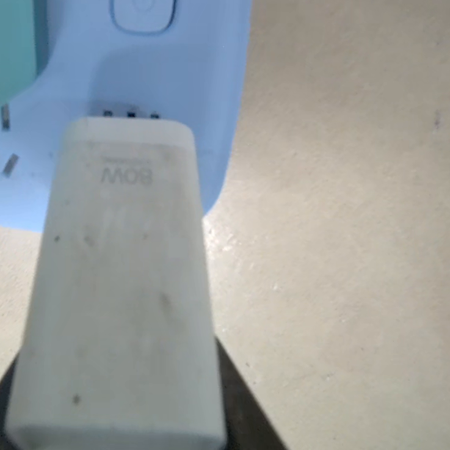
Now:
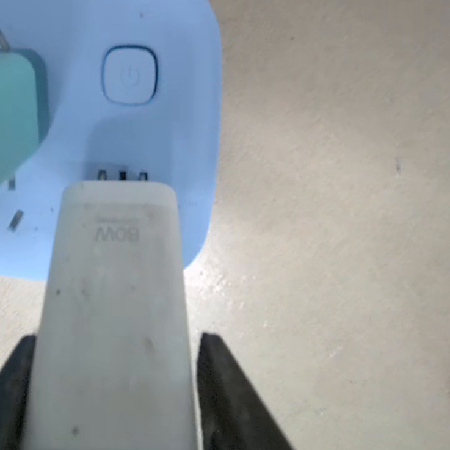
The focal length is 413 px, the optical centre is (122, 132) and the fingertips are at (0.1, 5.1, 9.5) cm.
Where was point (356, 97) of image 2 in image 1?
[398, 40]
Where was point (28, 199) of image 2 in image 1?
[24, 142]
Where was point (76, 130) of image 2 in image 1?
[80, 64]
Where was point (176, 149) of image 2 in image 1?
[194, 89]
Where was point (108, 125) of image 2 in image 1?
[117, 58]
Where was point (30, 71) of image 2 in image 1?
out of view
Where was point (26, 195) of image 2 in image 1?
[22, 137]
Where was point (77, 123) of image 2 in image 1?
[81, 55]
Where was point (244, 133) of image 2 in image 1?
[267, 78]
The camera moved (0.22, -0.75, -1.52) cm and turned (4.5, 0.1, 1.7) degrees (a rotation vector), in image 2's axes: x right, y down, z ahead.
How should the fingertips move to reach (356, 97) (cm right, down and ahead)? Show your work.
In image 1: (398, 40)
Lens distortion: small
Corrected for the turn = (398, 40) rotated by (-4.5, -0.1, -1.7) degrees = (391, 66)
Parallax in x = 391 - 356 = 35 px
Pixels from centre = 391 - 122 = 269 px
Depth = (focal length * move right - pixels from centre * move ahead) / parallax = (413 * 0.22 - 269 * (-1.52)) / 35 = (90.86 - (-408.88)) / 35 = 499.74 / 35 = 14.3 cm
Right of the camera = (x - centre x) * depth / focal length = (356 - 122) * 14.3 / 413 = 8.1 cm
Down from the camera = (y - centre y) * depth / focal length = (97 - 132) * 14.3 / 413 = -1.2 cm
From the fingertips = (right, down, depth) - fingertips = (8.1, -1.2, 14.3) - (0.1, 5.1, 9.5) = (8.0, -6.3, 4.8) cm
Would the fingertips close on that exact spot? no
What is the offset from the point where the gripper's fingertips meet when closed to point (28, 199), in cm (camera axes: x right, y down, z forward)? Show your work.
In image 1: (24, 142)
Lens distortion: small, but non-square pixels can throw off triangulation
Estimated depth ≈ 12.9 cm
Right of the camera ≈ -3.0 cm
Down from the camera ≈ 1.9 cm
From the fingertips = (right, down, depth) - fingertips = (-3.0, 1.9, 12.9) - (0.1, 5.1, 9.5) = (-3.1, -3.2, 3.4) cm
Would the fingertips close on that exact spot? no
